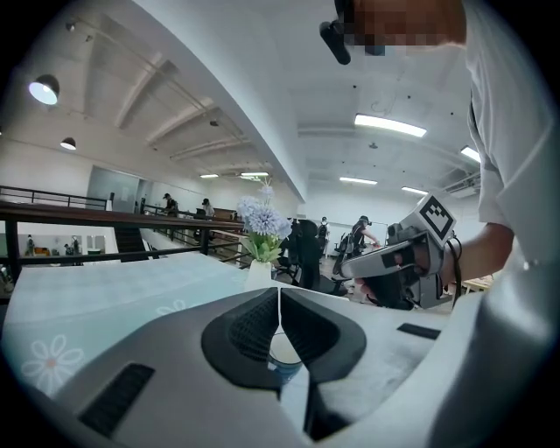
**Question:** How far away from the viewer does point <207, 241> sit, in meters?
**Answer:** 1.098 meters or so.

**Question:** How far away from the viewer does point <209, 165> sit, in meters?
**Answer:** 5.475 meters or so.

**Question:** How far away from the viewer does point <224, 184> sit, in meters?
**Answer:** 5.924 meters or so.

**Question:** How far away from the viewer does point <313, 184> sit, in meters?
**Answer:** 5.603 meters or so.

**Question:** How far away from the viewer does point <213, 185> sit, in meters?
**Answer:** 5.947 meters or so.

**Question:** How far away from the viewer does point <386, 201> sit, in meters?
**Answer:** 4.750 meters or so.

